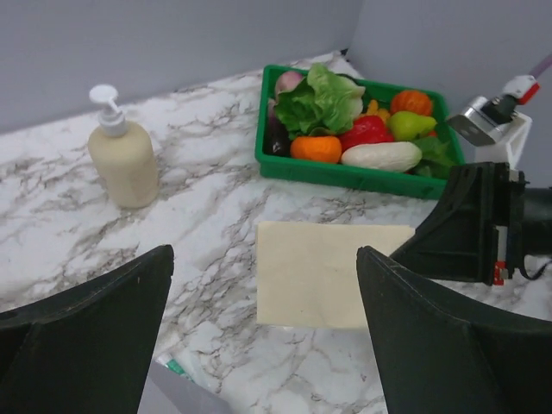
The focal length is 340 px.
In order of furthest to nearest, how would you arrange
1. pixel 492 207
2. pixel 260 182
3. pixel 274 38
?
pixel 274 38 > pixel 260 182 > pixel 492 207

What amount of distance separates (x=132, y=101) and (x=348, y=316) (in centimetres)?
55.8

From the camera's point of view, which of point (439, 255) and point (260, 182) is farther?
point (260, 182)

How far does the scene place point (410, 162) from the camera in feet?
1.807

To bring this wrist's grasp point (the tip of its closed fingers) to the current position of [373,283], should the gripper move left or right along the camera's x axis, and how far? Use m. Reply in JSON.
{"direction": "right", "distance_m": 0.041}

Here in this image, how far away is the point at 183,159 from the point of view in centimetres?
57.8

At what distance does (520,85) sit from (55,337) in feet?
1.107

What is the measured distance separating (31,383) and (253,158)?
55.4 cm

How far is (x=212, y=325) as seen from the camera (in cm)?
44.1

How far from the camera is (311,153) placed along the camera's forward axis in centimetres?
54.1

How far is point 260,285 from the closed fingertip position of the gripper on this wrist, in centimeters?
18.0

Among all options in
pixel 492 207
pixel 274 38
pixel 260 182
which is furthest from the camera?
pixel 274 38

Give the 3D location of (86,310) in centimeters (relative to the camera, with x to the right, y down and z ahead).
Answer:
(-4.8, 2.5, 8.3)

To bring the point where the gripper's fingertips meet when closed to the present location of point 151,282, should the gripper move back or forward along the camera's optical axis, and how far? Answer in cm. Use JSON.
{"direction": "back", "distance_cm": 2.5}

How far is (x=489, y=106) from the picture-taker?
0.909ft

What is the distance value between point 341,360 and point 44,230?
0.448 metres

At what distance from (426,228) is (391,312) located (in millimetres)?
217

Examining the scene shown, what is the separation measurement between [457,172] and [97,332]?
30.7cm

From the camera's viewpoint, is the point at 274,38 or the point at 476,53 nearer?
the point at 476,53

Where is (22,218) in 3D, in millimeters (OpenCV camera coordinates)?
(-365, 11, 477)

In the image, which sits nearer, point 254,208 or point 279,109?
point 254,208

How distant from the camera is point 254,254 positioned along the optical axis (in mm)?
504

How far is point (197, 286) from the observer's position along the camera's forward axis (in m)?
0.465

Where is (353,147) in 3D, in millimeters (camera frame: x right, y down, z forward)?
(124, -105, 560)

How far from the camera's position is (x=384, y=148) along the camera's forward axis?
0.553 metres

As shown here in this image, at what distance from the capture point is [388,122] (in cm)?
64.3

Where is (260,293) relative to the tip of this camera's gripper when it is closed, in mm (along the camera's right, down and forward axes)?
(-10, 60, 172)
